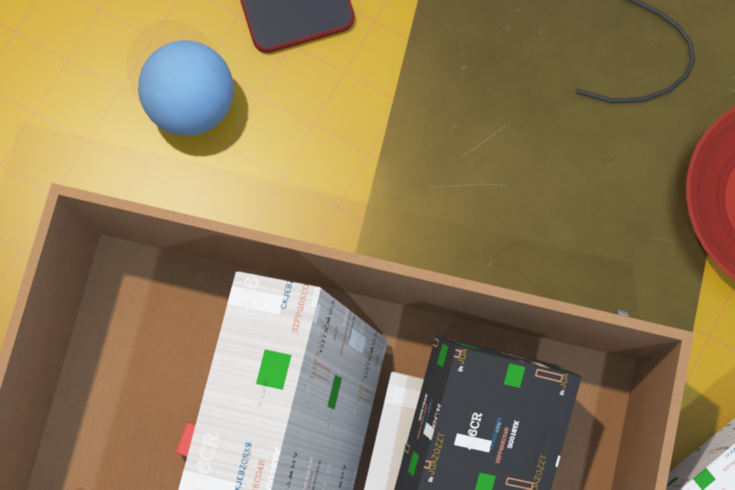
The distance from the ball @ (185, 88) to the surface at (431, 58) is 188 millimeters.
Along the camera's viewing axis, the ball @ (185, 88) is 772 millimeters out.
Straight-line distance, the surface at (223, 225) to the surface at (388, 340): 166 millimeters.
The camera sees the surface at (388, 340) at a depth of 800 millimeters.
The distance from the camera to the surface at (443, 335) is 801 millimeters.
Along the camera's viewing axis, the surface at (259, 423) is 621 millimeters out.
